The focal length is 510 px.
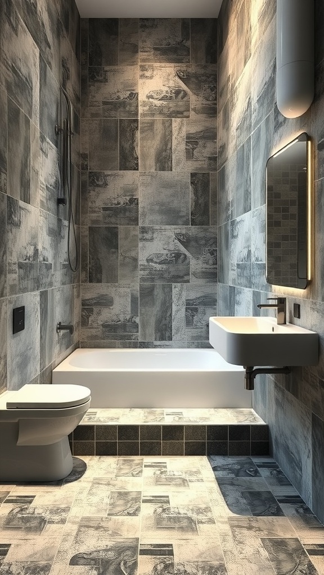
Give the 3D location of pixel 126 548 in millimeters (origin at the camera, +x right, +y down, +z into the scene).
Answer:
(-136, 1012, 1969)

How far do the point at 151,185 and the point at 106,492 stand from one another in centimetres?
275

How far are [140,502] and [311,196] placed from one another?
1605 mm

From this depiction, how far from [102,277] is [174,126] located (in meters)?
1.47

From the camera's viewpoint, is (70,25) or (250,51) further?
(70,25)

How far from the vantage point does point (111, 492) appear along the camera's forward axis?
8.17ft

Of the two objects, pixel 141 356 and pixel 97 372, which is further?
pixel 141 356

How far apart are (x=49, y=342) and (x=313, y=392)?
73.3 inches

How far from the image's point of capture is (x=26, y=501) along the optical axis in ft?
7.86

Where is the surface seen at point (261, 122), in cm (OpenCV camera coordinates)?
(59, -97, 300)

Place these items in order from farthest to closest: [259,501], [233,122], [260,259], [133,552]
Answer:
1. [233,122]
2. [260,259]
3. [259,501]
4. [133,552]

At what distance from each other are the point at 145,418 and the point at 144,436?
0.49 feet

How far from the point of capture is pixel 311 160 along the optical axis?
7.34ft

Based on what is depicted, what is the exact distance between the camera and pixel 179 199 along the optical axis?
4.47m

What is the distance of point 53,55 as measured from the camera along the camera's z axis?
3.48 meters

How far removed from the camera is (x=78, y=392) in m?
2.62

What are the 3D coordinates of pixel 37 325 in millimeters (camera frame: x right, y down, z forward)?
(-768, 234, 3135)

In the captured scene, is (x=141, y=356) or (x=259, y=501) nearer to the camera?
(x=259, y=501)

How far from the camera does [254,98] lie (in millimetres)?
3176

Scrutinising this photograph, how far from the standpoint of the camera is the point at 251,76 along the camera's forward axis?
325 cm

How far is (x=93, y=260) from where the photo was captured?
4469 mm

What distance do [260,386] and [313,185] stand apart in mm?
1450

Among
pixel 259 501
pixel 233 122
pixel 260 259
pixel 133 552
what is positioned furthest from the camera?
pixel 233 122
